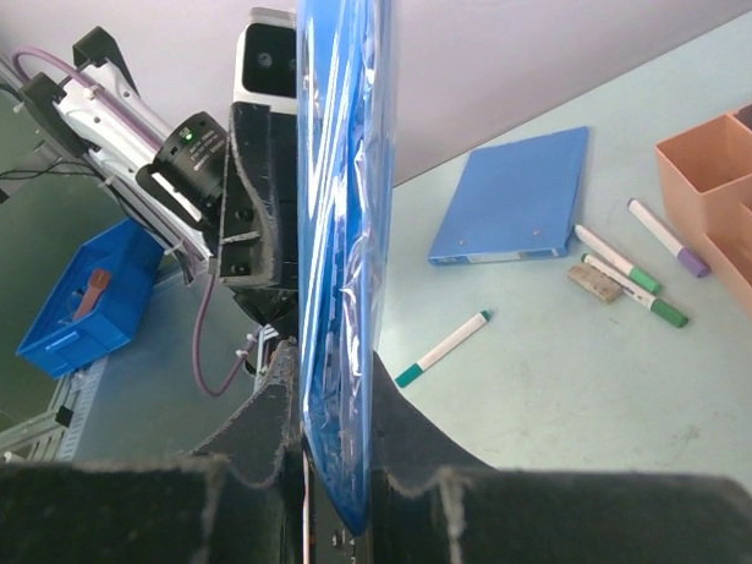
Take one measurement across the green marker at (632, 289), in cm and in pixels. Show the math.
Actual size ~ 12.0 cm
Edge pixels: (582, 255), (685, 324)
Size in pixels = sqrt((685 - 582)**2 + (324 - 255)**2) = 124 px
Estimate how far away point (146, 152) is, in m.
0.444
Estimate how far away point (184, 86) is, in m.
0.777
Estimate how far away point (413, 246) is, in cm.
70.7
